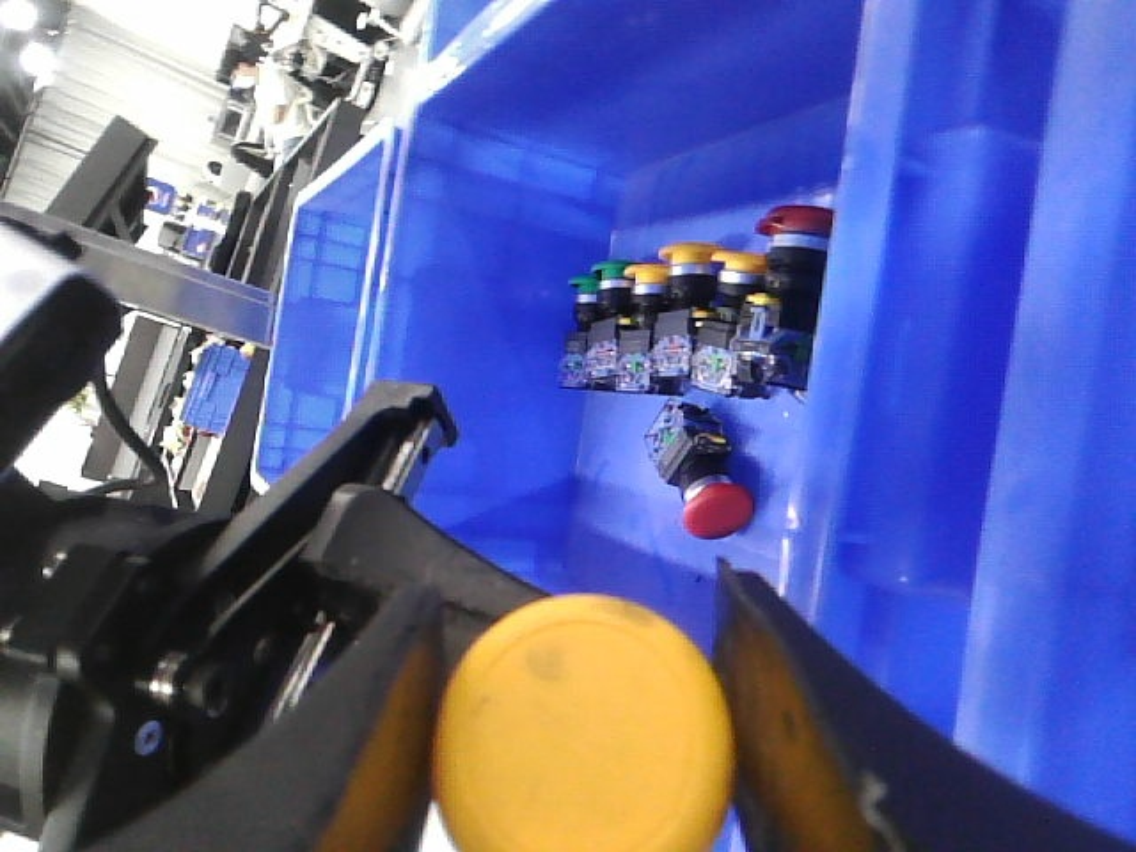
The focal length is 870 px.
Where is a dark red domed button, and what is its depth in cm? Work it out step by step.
Position in the image: (719, 510)
Opposite edges: (684, 511), (753, 511)
Size in pixels = 753 - 684 = 69 px
Physical size ≈ 3.4 cm
Depth = focal length · physical size / size in pixels = 870 · 3.4 / 69 = 42.9 cm
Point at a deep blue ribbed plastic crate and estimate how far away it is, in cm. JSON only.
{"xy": [945, 522], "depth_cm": 18.7}
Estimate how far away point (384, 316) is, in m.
0.55
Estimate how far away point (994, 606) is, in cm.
15.0
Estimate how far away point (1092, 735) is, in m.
0.14
